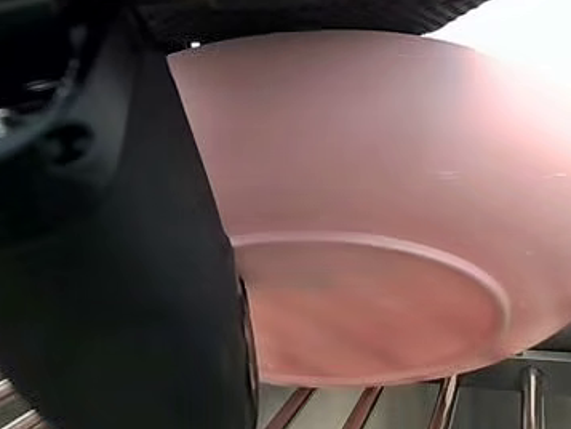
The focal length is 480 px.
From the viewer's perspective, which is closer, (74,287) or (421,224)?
(74,287)

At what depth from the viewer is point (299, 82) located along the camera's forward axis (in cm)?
8.5

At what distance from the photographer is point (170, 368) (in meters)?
0.070

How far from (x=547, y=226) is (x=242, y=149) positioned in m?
0.066

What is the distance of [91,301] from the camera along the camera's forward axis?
58 mm

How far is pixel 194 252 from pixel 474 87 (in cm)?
6.0

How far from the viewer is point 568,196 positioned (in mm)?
101

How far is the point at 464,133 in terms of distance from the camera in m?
0.091

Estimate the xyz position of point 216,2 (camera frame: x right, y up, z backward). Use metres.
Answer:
(-0.009, 0.027, -0.058)

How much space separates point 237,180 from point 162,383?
1.39 inches

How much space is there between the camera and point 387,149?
3.50 inches

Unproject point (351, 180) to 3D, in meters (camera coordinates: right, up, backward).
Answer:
(0.012, 0.006, -0.088)

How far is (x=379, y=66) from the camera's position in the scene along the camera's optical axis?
0.085m

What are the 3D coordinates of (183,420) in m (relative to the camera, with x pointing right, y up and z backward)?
(-0.016, -0.031, -0.076)

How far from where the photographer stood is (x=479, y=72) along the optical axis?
8.9cm

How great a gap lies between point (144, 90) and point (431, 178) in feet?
0.187

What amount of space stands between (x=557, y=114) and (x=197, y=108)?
7.0 cm

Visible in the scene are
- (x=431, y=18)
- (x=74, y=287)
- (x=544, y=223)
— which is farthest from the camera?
(x=544, y=223)

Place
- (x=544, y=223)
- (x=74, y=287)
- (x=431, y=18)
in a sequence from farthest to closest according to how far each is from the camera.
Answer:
(x=544, y=223)
(x=431, y=18)
(x=74, y=287)

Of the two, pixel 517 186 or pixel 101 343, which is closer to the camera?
pixel 101 343

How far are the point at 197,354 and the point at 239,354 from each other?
1.1cm

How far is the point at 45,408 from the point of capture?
0.219 ft

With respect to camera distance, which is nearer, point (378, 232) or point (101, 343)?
point (101, 343)
